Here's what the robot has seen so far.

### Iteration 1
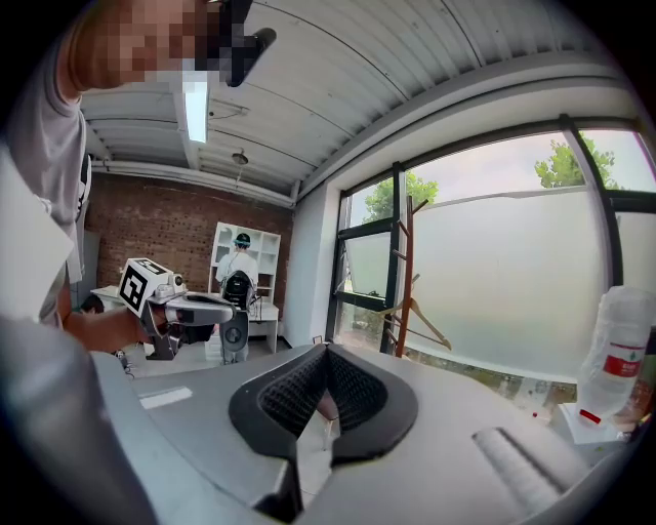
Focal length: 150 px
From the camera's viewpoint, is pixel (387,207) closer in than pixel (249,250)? Yes.
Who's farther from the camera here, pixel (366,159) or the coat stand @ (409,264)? Pixel (366,159).
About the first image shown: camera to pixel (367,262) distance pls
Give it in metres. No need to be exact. 1.9 m.
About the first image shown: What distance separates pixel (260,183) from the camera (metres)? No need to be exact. 2.7 m.

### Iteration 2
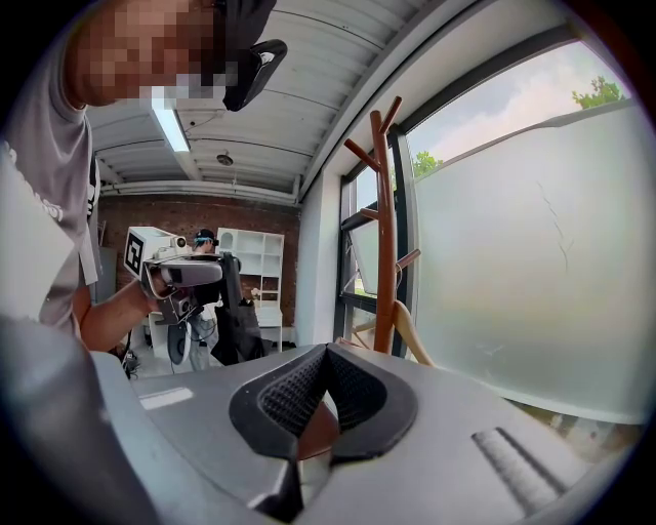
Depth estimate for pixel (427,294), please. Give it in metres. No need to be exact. 0.9 m.
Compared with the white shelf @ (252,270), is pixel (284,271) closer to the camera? No.
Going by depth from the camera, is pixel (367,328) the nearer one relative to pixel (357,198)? Yes.
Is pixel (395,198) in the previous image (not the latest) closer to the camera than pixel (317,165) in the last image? Yes.
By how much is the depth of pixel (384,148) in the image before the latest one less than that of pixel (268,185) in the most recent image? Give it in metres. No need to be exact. 1.4 m.
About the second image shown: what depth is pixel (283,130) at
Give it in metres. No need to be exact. 1.5 m.
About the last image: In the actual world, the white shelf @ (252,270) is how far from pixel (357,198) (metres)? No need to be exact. 1.9 m.
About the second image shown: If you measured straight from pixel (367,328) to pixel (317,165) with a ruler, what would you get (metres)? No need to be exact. 2.1 m.
